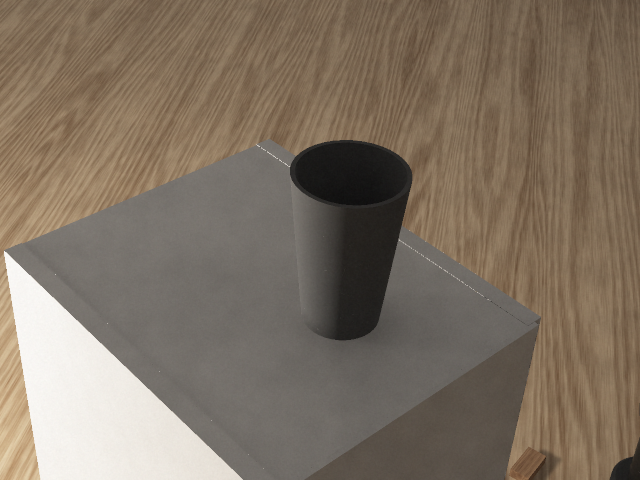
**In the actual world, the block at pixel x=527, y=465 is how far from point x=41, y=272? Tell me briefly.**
roughly 0.81 metres

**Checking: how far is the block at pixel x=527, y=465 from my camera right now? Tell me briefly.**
Maybe 1.35 metres.

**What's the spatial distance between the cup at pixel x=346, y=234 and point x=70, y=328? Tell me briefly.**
Approximately 0.20 metres.

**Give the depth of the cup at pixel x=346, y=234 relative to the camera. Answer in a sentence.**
I'd say 0.63 metres.

